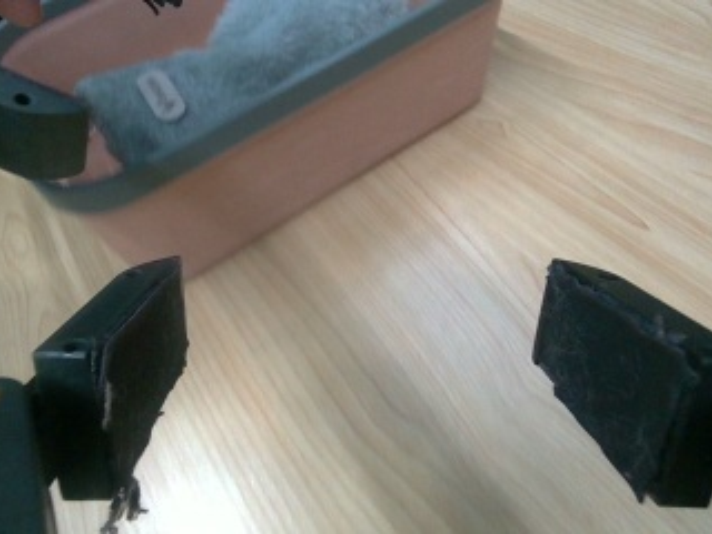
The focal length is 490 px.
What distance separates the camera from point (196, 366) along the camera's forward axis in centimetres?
23.5

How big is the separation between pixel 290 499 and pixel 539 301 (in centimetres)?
14.5

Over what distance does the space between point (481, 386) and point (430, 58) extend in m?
0.16

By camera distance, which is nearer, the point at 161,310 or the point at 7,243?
the point at 161,310

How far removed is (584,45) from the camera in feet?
1.11

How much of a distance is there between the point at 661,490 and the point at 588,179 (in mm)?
233

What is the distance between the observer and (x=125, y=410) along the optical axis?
6.9 centimetres

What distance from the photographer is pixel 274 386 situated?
0.23m

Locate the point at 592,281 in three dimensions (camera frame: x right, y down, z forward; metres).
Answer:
(0.040, 0.002, 0.087)

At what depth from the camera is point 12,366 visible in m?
0.24

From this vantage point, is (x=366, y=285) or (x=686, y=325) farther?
(x=366, y=285)

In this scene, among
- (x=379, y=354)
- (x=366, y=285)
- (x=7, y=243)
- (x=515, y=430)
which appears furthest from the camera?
(x=7, y=243)

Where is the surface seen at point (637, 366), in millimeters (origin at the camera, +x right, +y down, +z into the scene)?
(41, 15, 75)

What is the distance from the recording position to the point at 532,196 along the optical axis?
0.27 metres

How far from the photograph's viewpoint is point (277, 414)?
21.8 cm

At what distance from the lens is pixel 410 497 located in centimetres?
19.6

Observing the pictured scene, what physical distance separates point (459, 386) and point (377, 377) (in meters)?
0.04
